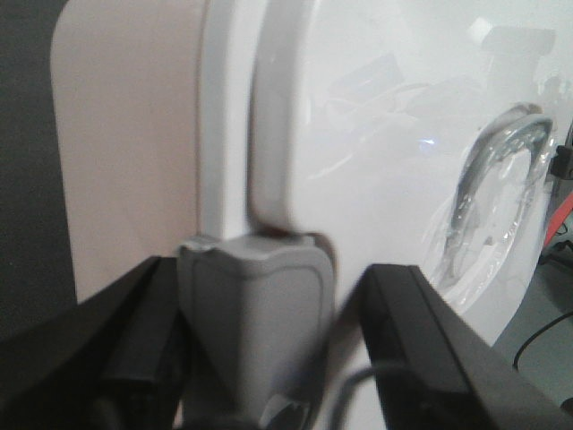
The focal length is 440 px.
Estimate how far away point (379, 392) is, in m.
0.093
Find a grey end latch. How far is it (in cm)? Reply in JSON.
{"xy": [255, 293], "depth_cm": 8.4}
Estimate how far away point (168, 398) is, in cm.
8.5
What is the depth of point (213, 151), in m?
0.086
